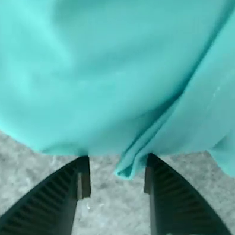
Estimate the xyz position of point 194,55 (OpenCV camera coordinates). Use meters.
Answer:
(0.034, -0.027, 0.119)

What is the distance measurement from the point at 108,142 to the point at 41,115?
0.035 metres

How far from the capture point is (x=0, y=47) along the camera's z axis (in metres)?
0.107

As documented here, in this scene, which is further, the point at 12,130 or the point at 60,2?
the point at 12,130

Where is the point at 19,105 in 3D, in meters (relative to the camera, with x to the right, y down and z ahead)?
(-0.044, -0.005, 0.119)

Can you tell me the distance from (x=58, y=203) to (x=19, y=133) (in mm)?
44

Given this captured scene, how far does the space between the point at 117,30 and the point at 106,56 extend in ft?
0.037

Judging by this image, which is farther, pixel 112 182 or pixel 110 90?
pixel 112 182

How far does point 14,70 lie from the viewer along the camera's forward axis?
4.40 inches

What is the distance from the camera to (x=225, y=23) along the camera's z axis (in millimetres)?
114

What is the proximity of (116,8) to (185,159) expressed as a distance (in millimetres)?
90

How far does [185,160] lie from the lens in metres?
0.152

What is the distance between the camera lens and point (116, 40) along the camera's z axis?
0.112 meters

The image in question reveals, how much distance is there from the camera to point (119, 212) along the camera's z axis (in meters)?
0.169

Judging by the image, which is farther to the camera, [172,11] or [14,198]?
[14,198]

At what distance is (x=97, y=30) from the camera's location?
10.8cm

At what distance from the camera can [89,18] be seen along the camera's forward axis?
0.346 feet
